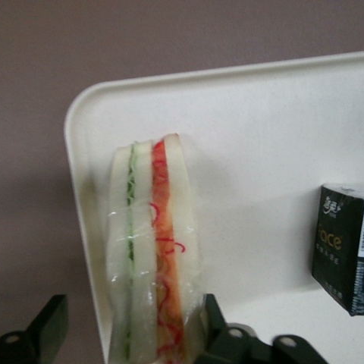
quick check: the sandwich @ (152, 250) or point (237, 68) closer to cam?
the sandwich @ (152, 250)
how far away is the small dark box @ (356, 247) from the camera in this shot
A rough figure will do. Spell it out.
eighteen centimetres
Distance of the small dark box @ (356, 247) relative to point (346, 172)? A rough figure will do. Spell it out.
seven centimetres
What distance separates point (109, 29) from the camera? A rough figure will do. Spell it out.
twenty-one centimetres
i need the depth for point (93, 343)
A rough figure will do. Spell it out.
twenty-four centimetres
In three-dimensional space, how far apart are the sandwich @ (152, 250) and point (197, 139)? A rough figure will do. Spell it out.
ten centimetres
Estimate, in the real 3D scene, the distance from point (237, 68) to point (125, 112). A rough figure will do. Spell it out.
nine centimetres
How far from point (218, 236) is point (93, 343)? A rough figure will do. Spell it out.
fourteen centimetres
